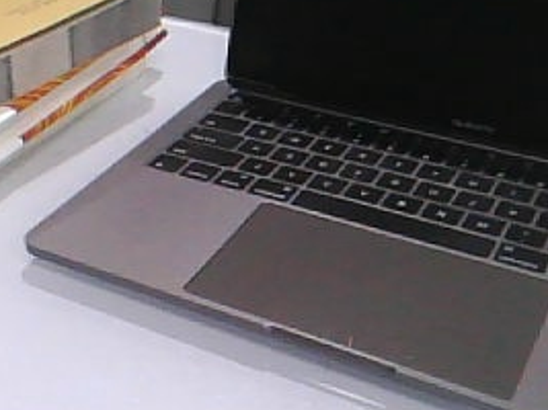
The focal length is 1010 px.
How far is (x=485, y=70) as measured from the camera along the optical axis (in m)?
0.556

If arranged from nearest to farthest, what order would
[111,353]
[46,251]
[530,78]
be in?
[111,353] < [46,251] < [530,78]

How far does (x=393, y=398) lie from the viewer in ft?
1.296

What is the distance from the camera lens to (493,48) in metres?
0.551

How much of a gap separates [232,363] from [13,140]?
18.6 cm

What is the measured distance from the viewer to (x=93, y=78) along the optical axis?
0.572 metres

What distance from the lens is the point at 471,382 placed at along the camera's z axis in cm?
39.3

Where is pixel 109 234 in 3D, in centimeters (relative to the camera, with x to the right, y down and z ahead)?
(-7.5, 1.4, 46.1)

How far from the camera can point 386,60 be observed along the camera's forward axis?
0.574 meters

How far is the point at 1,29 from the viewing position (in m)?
0.513

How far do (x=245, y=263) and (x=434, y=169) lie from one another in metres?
0.132

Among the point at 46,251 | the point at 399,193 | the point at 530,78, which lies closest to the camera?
the point at 46,251

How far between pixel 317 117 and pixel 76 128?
5.35 inches

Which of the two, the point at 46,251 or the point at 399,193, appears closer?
the point at 46,251

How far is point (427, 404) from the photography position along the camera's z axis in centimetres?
39.4

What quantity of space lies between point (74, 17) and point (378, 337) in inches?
9.73

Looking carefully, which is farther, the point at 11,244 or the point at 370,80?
the point at 370,80

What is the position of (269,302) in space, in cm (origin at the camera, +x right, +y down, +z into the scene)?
(-0.2, 4.1, 42.5)

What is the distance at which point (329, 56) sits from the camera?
58.5cm

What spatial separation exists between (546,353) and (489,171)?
143 millimetres

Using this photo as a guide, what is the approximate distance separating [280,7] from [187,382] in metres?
0.268

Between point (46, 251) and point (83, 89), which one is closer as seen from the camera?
point (46, 251)

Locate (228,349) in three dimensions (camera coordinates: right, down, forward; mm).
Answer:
(-18, 59, 412)
